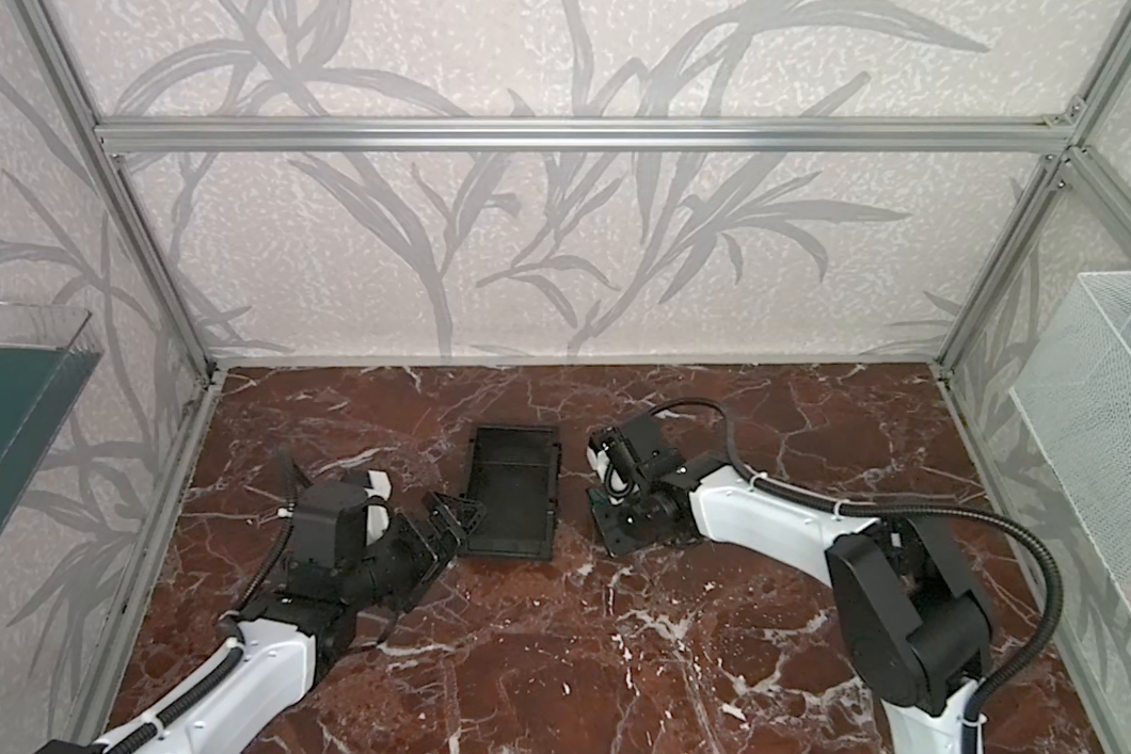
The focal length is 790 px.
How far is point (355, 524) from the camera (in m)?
0.693
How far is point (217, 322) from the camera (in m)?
1.212
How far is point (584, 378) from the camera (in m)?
1.219
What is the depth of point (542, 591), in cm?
98.4
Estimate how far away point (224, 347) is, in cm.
124.9
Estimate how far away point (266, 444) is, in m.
1.139
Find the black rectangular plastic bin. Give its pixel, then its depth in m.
(477, 523), 0.817 m
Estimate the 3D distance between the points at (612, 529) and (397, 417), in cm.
42.1
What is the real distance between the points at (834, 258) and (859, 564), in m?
0.721
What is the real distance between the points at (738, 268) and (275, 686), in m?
0.872
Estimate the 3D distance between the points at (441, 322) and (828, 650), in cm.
71.9
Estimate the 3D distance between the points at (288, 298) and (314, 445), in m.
0.231
